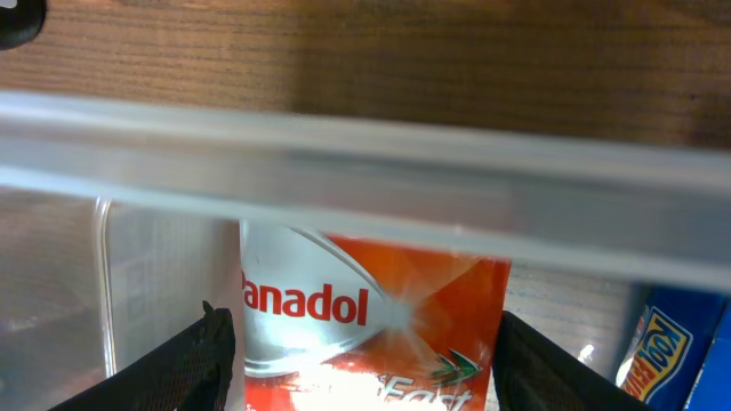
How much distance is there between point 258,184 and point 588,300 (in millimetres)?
111

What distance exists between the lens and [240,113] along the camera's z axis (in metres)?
0.125

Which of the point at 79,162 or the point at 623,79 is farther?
the point at 79,162

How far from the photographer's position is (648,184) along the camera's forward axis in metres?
0.104

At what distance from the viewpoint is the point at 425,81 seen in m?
0.111

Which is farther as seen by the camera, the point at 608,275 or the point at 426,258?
the point at 608,275

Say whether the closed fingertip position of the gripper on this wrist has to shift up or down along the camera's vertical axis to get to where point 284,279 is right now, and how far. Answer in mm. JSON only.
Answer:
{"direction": "up", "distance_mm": 17}

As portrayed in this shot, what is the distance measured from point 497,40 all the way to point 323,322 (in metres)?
0.090

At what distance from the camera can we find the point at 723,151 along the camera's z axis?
0.326 feet

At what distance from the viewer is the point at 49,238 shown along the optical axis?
0.155m

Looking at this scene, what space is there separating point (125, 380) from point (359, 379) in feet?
0.160

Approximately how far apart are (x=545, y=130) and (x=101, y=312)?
18.5cm

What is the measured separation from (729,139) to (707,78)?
0.058ft

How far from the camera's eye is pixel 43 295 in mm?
162

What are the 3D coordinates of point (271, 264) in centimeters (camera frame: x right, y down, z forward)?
(-2.1, 1.4, 8.7)

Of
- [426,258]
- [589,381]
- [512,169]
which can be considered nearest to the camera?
[589,381]

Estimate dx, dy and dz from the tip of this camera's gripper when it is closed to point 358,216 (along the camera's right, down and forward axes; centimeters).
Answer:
(-0.1, -3.1, 1.9)

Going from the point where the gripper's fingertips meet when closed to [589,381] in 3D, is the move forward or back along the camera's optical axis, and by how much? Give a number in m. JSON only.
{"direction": "back", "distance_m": 0.033}

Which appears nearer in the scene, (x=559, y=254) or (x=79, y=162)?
(x=559, y=254)

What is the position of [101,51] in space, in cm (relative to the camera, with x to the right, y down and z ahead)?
(-9.4, -5.4, 13.1)

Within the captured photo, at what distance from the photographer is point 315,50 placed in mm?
116

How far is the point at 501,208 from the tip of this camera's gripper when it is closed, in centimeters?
5.6

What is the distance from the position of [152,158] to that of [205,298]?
0.056 m

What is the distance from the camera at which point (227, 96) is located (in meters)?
0.125

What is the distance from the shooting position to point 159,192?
0.132 metres

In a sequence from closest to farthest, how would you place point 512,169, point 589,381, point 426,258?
point 589,381 < point 426,258 < point 512,169

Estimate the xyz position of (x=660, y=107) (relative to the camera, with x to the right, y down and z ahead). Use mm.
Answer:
(82, -26, 100)
